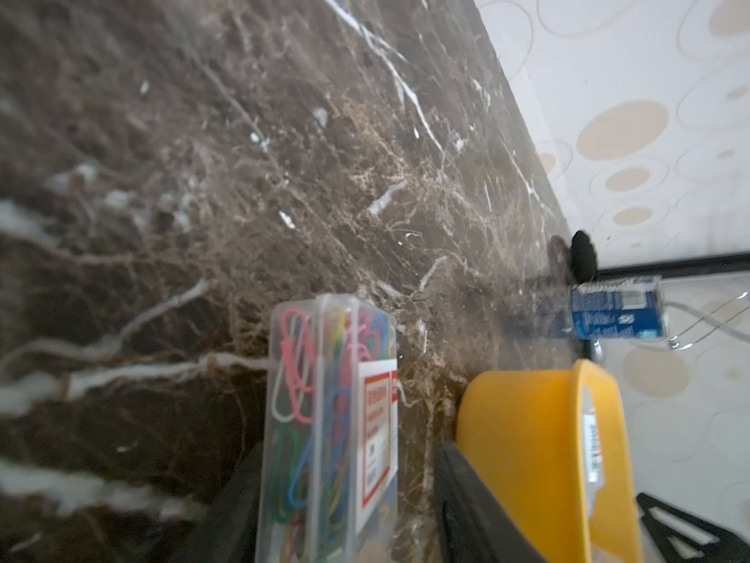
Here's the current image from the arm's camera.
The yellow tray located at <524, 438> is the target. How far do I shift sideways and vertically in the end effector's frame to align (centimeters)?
right 8.4 / down 4.5

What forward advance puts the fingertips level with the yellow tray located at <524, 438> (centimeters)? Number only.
4.1

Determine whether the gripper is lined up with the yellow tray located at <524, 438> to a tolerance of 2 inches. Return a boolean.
false

